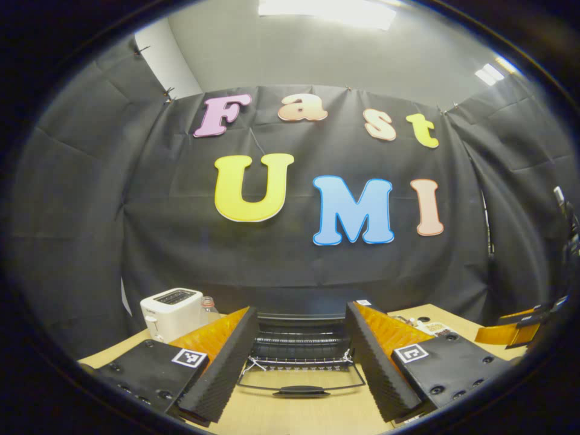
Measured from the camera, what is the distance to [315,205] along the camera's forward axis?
79.0cm

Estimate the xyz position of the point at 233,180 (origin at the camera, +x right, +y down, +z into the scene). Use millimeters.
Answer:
(-251, -187, 816)

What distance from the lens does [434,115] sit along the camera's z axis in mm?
920

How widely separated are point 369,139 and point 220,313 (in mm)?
1206

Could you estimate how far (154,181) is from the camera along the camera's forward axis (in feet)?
2.581

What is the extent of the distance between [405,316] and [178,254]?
3.408 ft

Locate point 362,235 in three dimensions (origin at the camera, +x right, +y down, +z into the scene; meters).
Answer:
(0.302, 0.087, 0.766)

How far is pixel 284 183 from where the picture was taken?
81.1 centimetres

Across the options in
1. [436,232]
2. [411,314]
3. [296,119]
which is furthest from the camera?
[296,119]

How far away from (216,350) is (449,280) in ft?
3.790

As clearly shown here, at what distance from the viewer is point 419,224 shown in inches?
30.60

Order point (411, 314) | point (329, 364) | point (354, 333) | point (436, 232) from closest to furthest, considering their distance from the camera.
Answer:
point (354, 333) < point (329, 364) < point (411, 314) < point (436, 232)

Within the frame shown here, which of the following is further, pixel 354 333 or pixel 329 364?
pixel 329 364

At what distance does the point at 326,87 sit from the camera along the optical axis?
102.5 cm

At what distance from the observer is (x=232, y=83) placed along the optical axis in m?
1.751

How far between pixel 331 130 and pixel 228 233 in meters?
0.766

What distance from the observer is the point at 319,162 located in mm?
847

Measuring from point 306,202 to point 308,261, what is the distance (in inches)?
10.93

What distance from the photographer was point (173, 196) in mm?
784

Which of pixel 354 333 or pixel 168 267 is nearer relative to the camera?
pixel 354 333

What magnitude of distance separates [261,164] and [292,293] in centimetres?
65.7

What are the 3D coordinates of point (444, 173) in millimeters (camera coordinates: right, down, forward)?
(898, -299, 834)

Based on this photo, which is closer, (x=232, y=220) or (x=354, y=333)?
(x=354, y=333)
